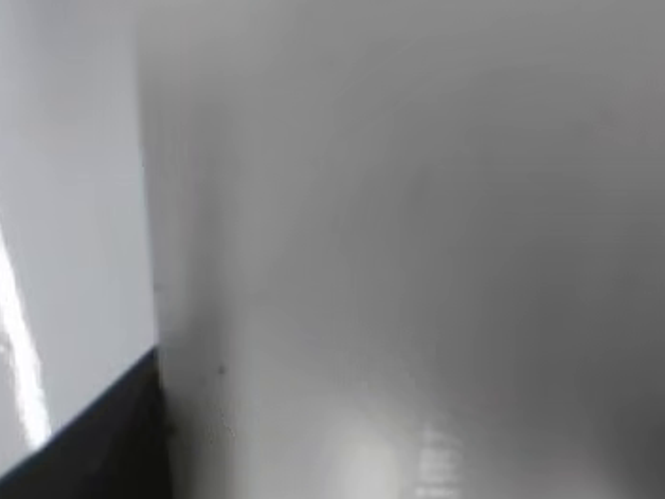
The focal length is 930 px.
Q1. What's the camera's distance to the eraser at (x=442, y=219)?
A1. ~0.096 meters.

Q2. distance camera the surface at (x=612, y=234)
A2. ~0.095 meters.

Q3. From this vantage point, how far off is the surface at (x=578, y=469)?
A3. ~0.104 meters.

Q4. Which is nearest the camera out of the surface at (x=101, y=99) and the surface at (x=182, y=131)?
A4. The surface at (x=182, y=131).

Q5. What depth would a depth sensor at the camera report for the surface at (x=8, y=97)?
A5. ~0.147 meters.

